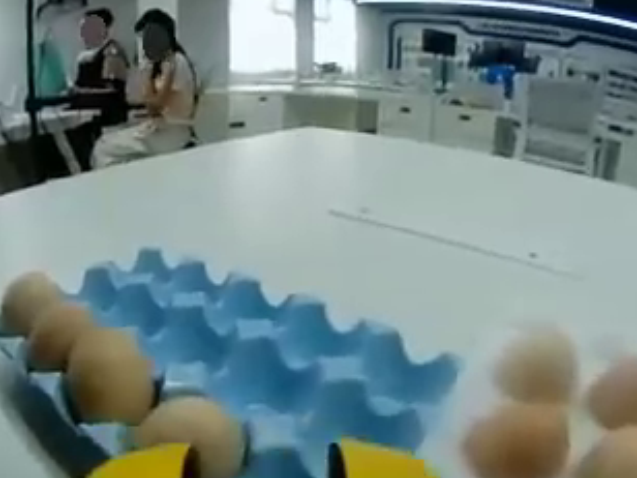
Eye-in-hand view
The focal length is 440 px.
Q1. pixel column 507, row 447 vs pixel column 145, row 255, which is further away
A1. Pixel column 145, row 255 is the more distant one.

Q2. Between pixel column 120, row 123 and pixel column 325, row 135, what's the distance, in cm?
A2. approx 164.6 centimeters

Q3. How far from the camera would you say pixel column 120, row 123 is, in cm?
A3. Its depth is about 222.0 centimeters.

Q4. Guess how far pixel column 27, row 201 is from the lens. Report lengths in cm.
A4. 52.0 centimeters or so.

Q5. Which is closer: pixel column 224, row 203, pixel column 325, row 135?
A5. The closer one is pixel column 224, row 203.

